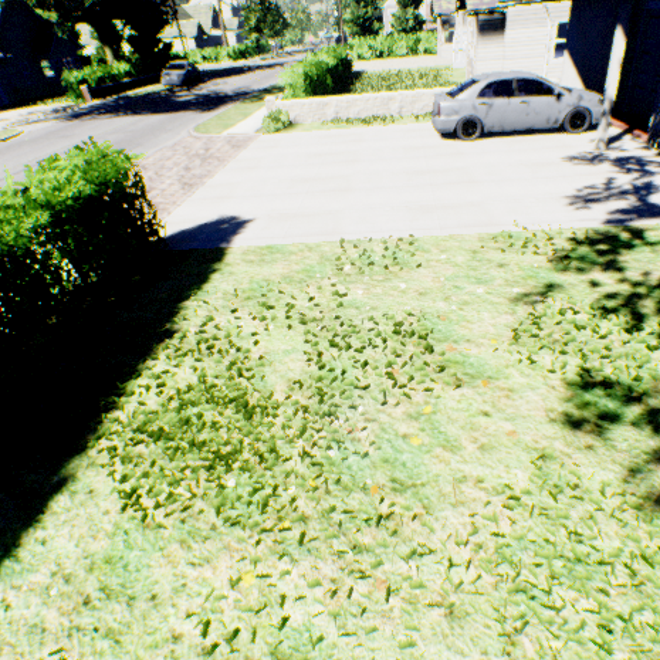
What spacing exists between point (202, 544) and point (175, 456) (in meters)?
0.98

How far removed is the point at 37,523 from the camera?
155 inches

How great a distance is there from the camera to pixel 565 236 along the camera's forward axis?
23.0 ft

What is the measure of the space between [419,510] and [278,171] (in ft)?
34.7

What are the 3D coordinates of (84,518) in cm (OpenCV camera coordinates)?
(-195, 151, 390)

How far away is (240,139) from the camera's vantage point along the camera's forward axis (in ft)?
53.1

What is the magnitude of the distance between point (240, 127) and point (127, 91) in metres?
24.2

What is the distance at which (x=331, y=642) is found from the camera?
9.37 feet

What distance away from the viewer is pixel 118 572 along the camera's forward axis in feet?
11.4

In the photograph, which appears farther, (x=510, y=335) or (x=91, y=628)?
(x=510, y=335)

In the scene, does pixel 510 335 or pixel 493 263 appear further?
pixel 493 263

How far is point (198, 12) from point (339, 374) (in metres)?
93.3

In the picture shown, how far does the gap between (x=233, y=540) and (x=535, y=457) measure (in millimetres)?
2494

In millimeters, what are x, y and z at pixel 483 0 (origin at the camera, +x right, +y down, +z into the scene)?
(6794, -14544, 19035)

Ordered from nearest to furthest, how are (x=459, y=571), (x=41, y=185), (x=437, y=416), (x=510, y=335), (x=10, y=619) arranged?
1. (x=459, y=571)
2. (x=10, y=619)
3. (x=437, y=416)
4. (x=510, y=335)
5. (x=41, y=185)

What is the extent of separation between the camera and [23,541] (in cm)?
381

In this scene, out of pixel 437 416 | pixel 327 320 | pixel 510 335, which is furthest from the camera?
pixel 327 320

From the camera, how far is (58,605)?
11.0 ft

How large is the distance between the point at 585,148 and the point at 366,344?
31.6ft

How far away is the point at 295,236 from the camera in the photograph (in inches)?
325

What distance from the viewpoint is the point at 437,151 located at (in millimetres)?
12230

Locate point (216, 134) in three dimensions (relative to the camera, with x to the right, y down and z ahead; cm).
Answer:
(-416, -734, 1717)

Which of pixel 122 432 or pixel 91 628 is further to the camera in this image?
pixel 122 432
